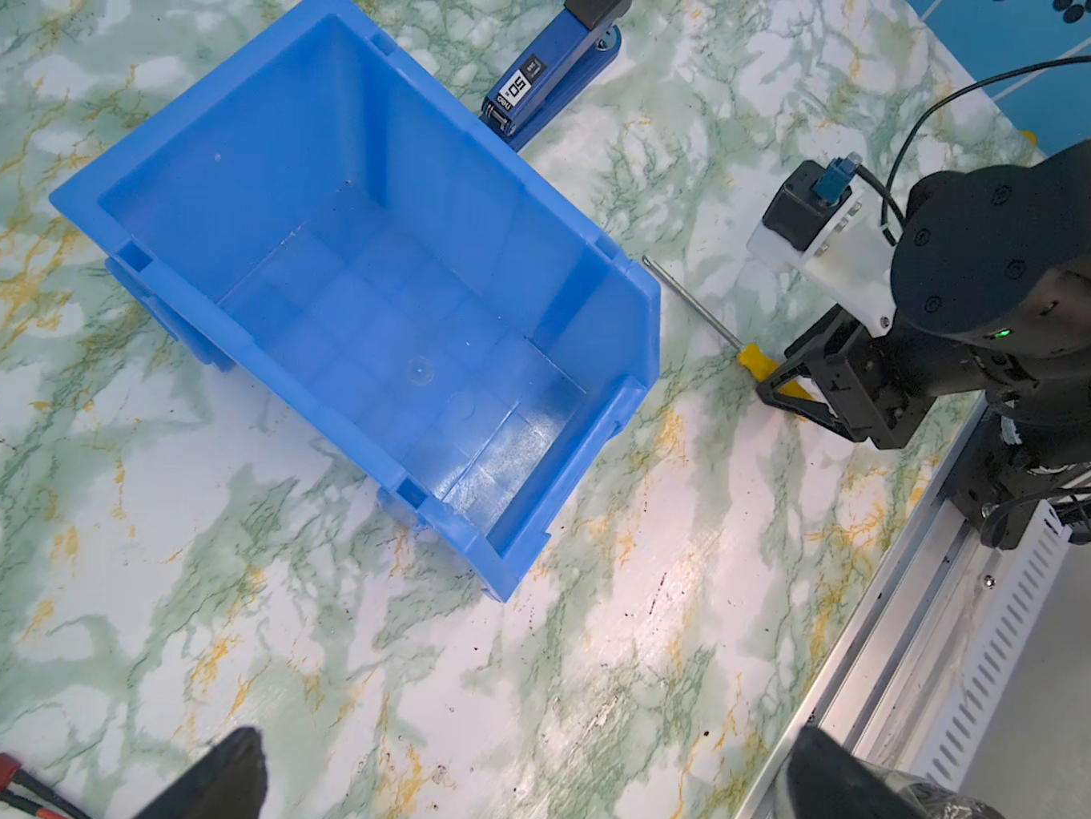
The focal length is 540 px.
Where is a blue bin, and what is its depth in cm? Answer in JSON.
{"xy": [316, 215], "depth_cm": 33.8}
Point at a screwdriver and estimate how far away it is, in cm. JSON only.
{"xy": [749, 355], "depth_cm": 39.0}
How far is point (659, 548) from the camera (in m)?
0.359
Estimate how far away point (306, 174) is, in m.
0.307
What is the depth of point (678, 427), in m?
0.378
